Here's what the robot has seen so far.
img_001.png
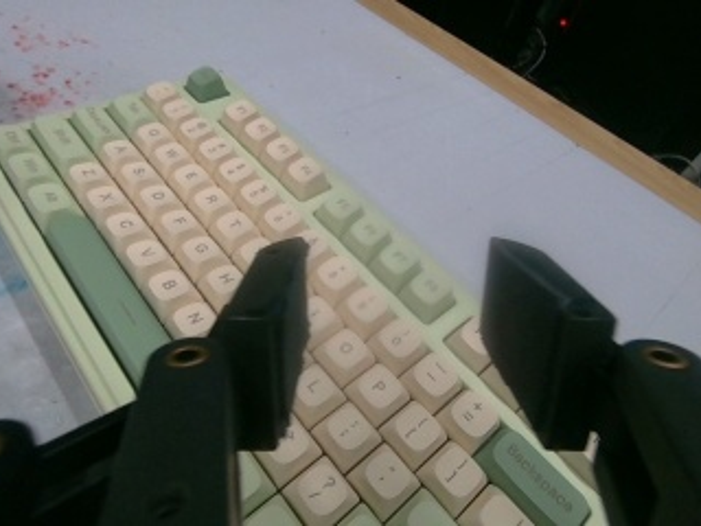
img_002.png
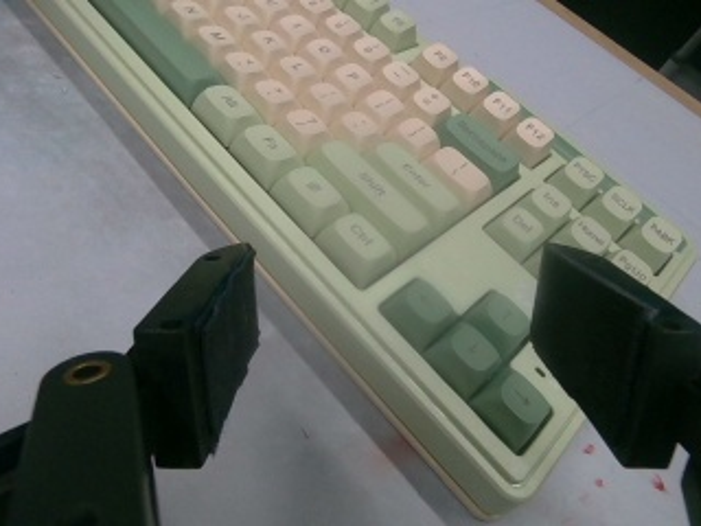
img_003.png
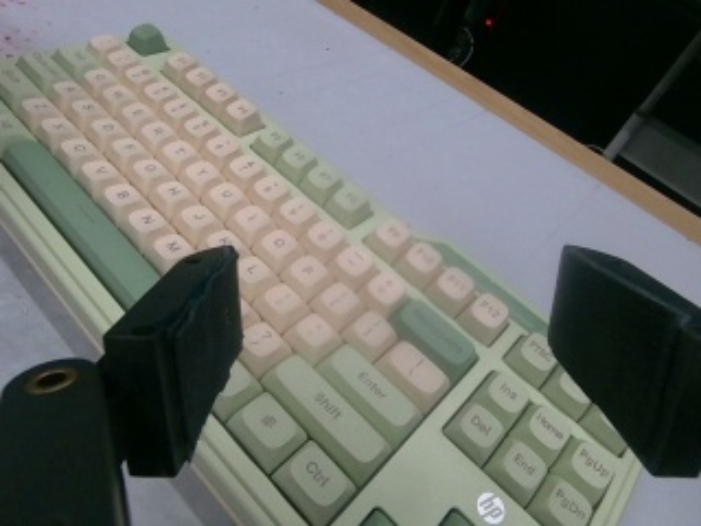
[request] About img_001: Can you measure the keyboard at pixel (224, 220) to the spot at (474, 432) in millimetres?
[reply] 133
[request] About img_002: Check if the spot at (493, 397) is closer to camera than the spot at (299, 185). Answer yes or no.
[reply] yes
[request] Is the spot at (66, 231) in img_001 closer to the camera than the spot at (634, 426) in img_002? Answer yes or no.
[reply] no
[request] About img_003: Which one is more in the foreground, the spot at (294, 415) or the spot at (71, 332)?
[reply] spot at (294, 415)
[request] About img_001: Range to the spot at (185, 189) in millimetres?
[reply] 221
